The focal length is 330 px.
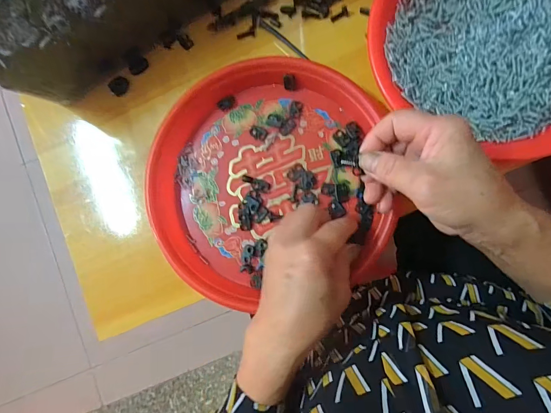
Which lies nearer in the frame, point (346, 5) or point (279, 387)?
point (279, 387)

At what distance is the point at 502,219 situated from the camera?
0.204 m

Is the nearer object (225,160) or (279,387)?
(279,387)

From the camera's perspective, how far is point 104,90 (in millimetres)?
368

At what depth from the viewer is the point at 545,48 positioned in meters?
0.269

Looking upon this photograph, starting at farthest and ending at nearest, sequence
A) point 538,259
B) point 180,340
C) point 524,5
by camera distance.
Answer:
point 180,340
point 524,5
point 538,259

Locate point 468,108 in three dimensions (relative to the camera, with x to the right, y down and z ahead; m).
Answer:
(0.176, -0.089, 0.292)

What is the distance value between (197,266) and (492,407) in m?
0.249

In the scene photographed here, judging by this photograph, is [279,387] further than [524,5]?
No

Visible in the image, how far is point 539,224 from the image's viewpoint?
8.18 inches

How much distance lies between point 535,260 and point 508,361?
0.090 m

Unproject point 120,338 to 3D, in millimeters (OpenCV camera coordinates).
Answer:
(-421, 358, 911)

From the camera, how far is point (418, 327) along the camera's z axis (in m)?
0.226

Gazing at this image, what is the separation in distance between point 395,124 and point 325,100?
0.354 feet

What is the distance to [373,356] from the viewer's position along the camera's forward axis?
21.9 cm

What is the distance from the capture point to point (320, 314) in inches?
9.02

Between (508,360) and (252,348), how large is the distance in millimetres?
167

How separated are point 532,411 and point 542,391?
0.42 inches

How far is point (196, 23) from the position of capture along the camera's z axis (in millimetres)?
357

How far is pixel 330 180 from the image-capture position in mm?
321

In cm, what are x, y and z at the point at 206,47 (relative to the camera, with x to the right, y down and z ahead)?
(-7.4, -17.1, 35.8)

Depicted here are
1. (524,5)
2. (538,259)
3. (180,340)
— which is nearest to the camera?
(538,259)

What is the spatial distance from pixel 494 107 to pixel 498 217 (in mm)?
136
